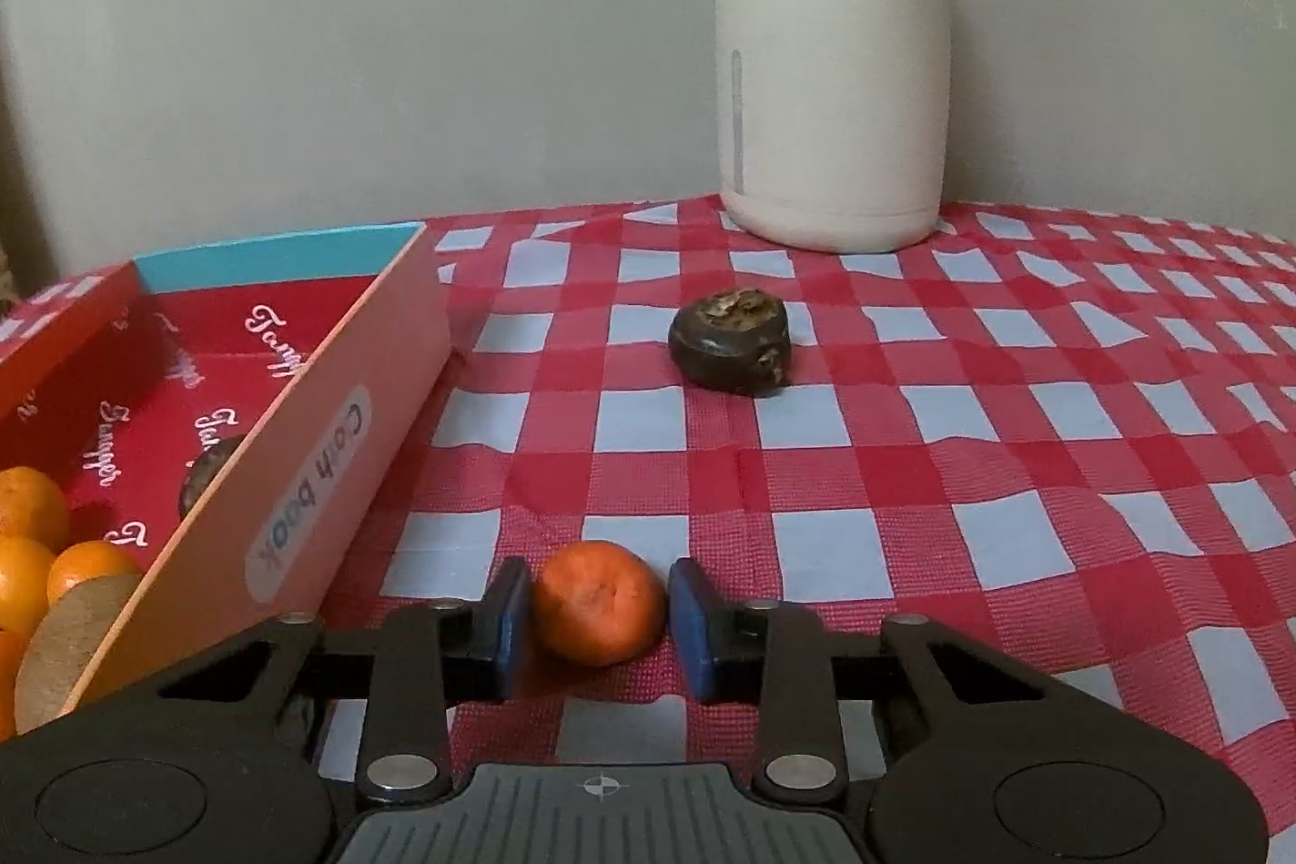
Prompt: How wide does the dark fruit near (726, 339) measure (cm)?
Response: 4.3 cm

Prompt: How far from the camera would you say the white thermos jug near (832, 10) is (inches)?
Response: 10.3 in

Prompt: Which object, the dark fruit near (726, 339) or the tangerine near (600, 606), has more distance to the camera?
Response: The dark fruit

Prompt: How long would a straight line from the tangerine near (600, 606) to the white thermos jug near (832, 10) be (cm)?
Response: 27.7 cm

